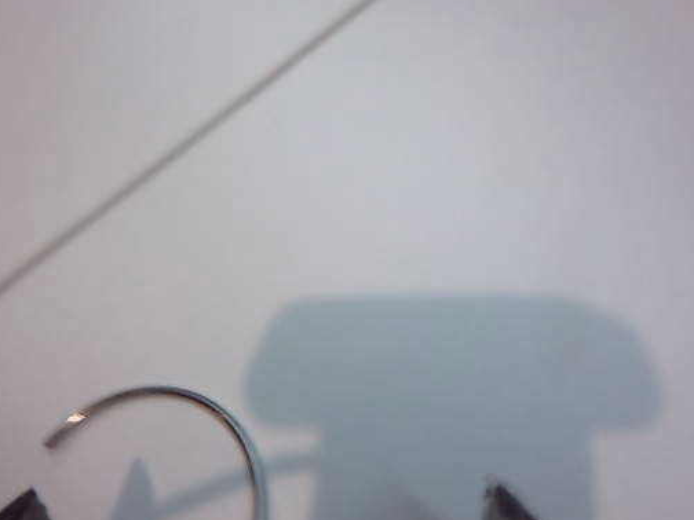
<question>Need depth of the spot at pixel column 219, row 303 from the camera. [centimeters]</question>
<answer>Roughly 14.5 centimeters from the viewpoint.</answer>
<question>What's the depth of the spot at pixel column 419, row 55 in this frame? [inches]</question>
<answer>It's 6.5 inches away.</answer>
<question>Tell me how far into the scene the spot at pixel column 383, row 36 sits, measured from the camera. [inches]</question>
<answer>Roughly 6.6 inches from the viewpoint.</answer>
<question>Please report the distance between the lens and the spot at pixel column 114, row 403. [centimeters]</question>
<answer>Approximately 13.9 centimeters.</answer>
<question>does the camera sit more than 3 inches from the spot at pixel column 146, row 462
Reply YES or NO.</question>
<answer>YES.</answer>
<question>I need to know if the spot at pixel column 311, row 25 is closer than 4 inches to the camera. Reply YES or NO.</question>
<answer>NO.</answer>
